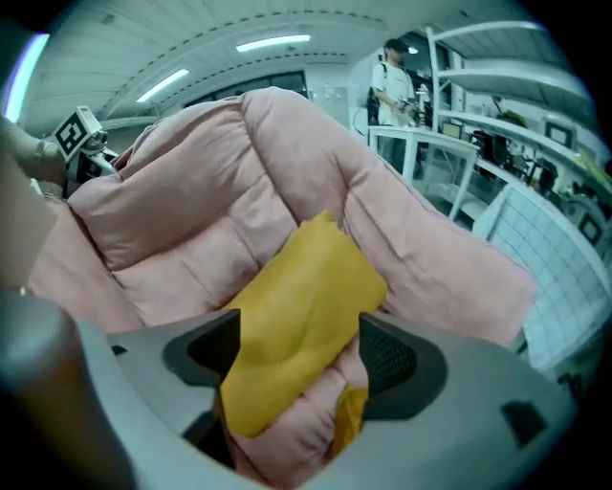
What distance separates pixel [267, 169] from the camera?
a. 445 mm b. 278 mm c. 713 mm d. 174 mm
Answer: b. 278 mm
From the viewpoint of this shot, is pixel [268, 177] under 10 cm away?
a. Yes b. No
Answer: b. No
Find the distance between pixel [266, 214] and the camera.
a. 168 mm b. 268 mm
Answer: b. 268 mm
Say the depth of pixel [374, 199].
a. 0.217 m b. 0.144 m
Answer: a. 0.217 m
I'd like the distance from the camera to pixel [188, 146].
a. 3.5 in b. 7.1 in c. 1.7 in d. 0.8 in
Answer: b. 7.1 in
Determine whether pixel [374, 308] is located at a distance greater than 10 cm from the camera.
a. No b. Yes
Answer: b. Yes
